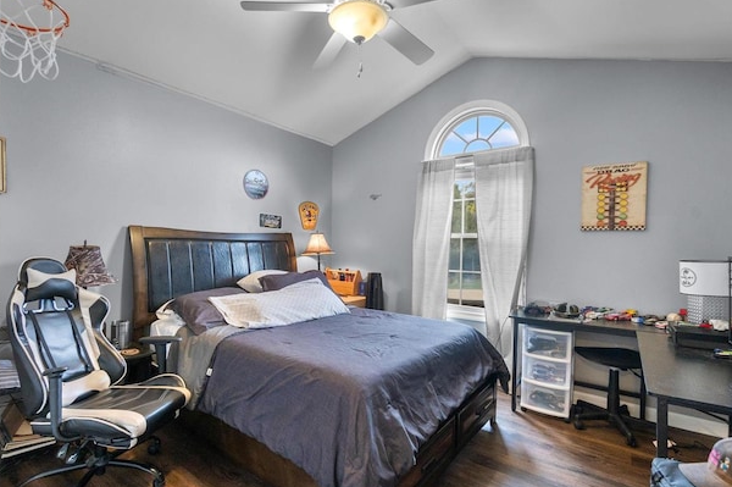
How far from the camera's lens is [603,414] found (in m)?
2.75

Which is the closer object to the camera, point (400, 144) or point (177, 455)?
point (177, 455)

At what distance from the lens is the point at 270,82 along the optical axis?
3.36 metres

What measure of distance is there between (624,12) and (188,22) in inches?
115

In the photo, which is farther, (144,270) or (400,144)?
(400,144)

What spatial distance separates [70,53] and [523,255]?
13.1ft

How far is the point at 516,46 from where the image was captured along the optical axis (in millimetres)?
3238

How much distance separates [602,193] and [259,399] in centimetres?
309

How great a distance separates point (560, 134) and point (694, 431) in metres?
2.54

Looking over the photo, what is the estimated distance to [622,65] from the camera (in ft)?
9.82

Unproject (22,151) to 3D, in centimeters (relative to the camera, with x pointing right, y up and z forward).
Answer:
(-228, 61, 236)

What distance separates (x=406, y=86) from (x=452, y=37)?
0.73 m

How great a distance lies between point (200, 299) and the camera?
106 inches

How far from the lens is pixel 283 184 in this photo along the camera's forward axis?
4.16 meters

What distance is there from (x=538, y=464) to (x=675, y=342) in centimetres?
113

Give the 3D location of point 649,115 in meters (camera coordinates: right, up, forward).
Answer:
(2.26, 1.02, 2.89)

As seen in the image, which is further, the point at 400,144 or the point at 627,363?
the point at 400,144

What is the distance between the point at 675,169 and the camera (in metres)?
2.80

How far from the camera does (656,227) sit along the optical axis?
286 cm

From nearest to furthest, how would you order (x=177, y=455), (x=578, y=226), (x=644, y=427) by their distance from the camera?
1. (x=177, y=455)
2. (x=644, y=427)
3. (x=578, y=226)

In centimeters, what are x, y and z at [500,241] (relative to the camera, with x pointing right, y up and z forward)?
(132, 2, 351)

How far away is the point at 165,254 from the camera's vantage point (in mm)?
3014

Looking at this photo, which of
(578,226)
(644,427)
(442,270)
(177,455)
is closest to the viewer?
(177,455)
